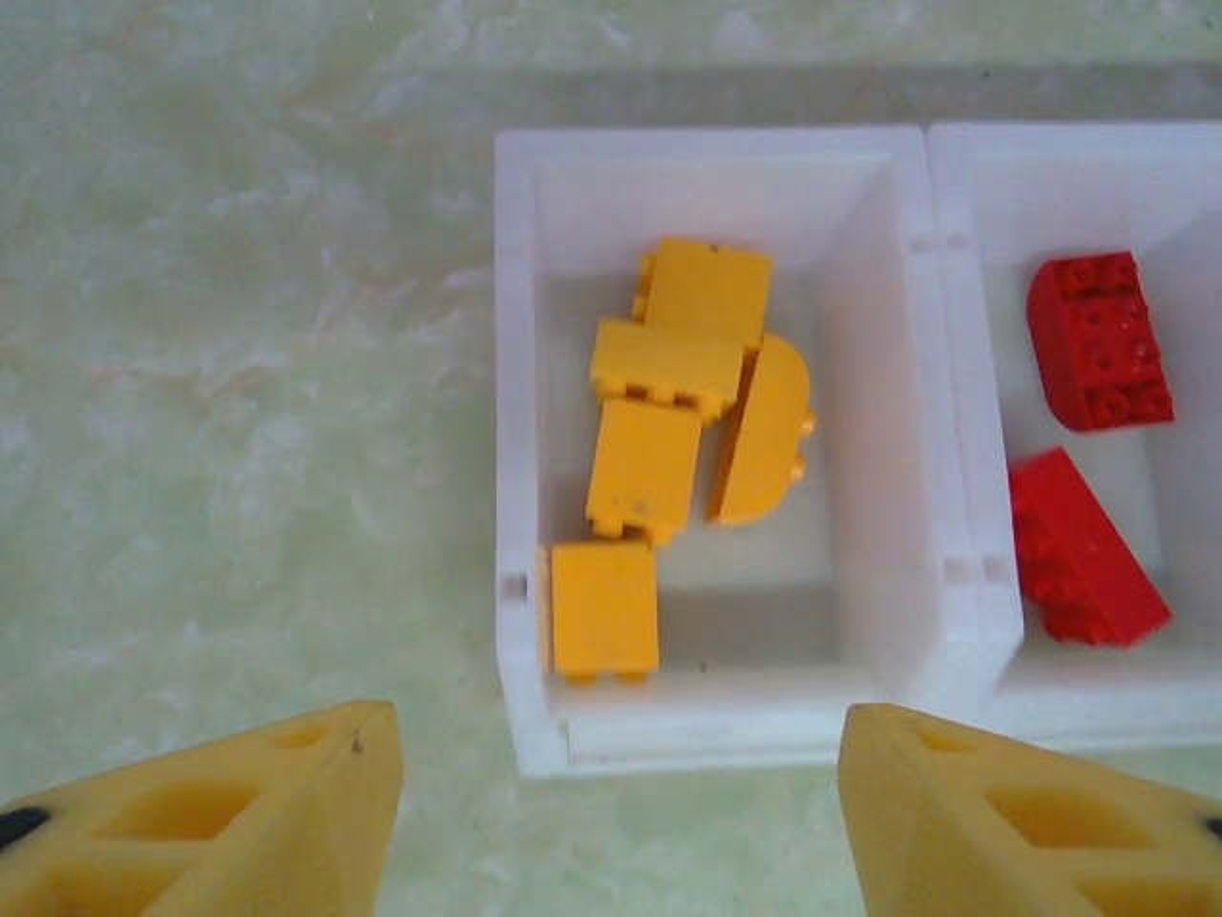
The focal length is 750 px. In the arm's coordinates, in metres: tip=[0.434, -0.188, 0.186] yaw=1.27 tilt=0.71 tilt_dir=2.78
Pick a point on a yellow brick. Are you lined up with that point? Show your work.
Yellow brick: at (604, 581)
Where the gripper would land, going straight down: (598, 645)
Offset right in the image ≈ 0.002 m
Offset up in the image ≈ 0.018 m
Image right, in the arm's axes = (cos(yaw), sin(yaw)) = (cos(1.27), sin(1.27)) = (0.296, 0.955)
Image up, in the arm's axes = (-sin(yaw), cos(yaw)) = (-0.955, 0.296)
Move = offset right * image right + offset up * image up = 0.002 * (0.296, 0.955) + 0.018 * (-0.955, 0.296) = (-0.017, 0.007) m
Goal = tip + move = (0.434, -0.188) + (-0.017, 0.007) = (0.417, -0.181) m
Length of the move = sqrt((-0.017)^2 + 0.007^2) = 0.018 m
Lined up (within 0.02 m)? 0.018 < 0.02, so yes
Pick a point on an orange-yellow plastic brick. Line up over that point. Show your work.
Orange-yellow plastic brick: at (760, 463)
Where the gripper would land, going straight down: (598, 645)
Offset right in the image ≈ 0.051 m
Offset up in the image ≈ 0.057 m
Image right, in the arm's axes = (cos(yaw), sin(yaw)) = (cos(1.27), sin(1.27)) = (0.296, 0.955)
Image up, in the arm's axes = (-sin(yaw), cos(yaw)) = (-0.955, 0.296)
Move = offset right * image right + offset up * image up = 0.051 * (0.296, 0.955) + 0.057 * (-0.955, 0.296) = (-0.039, 0.066) m
Goal = tip + move = (0.434, -0.188) + (-0.039, 0.066) = (0.395, -0.122) m
Length of the move = sqrt((-0.039)^2 + 0.066^2) = 0.077 m
Lined up already (within 0.02 m)? 0.077 >= 0.02, so no
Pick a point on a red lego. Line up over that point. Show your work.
Red lego: at (1089, 314)
Where the gripper would land, going straight down: (598, 645)
Offset right in the image ≈ 0.170 m
Offset up in the image ≈ 0.113 m
Image right, in the arm's axes = (cos(yaw), sin(yaw)) = (cos(1.27), sin(1.27)) = (0.296, 0.955)
Image up, in the arm's axes = (-sin(yaw), cos(yaw)) = (-0.955, 0.296)
Move = offset right * image right + offset up * image up = 0.170 * (0.296, 0.955) + 0.113 * (-0.955, 0.296) = (-0.058, 0.196) m
Goal = tip + move = (0.434, -0.188) + (-0.058, 0.196) = (0.376, 0.008) m
Length of the move = sqrt((-0.058)^2 + 0.196^2) = 0.204 m
Lined up already (within 0.02 m)? 0.204 >= 0.02, so no
